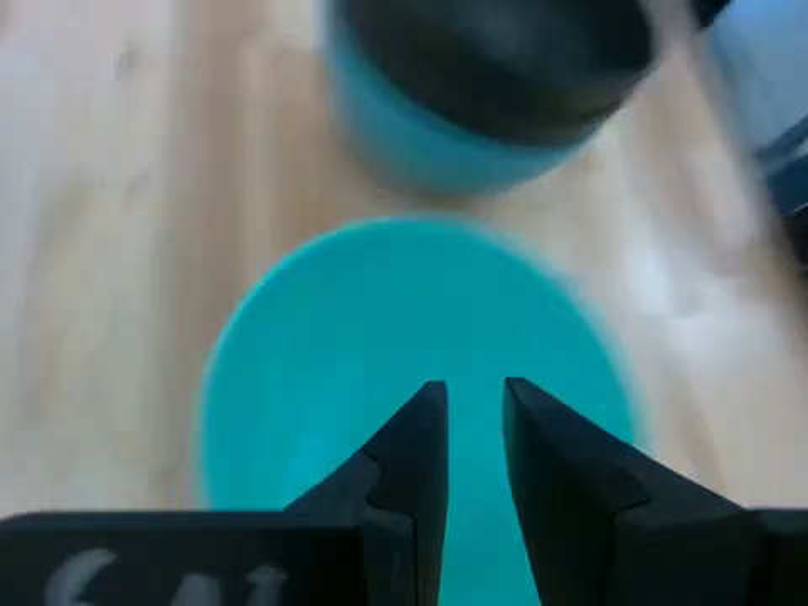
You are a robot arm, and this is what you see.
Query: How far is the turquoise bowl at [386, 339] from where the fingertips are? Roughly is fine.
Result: About 13 centimeters from the turquoise bowl at [386, 339].
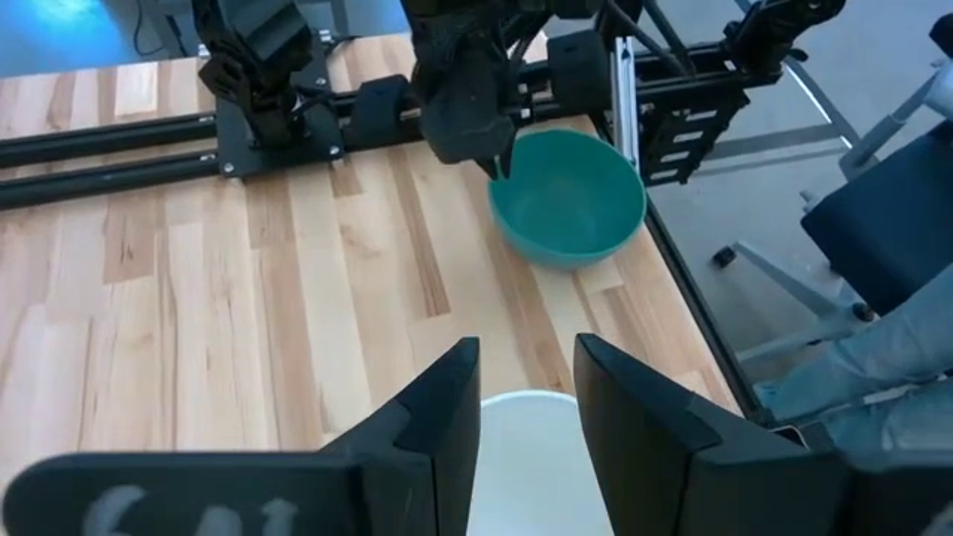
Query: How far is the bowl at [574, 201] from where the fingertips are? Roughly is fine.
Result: About 43 centimeters from the bowl at [574, 201].
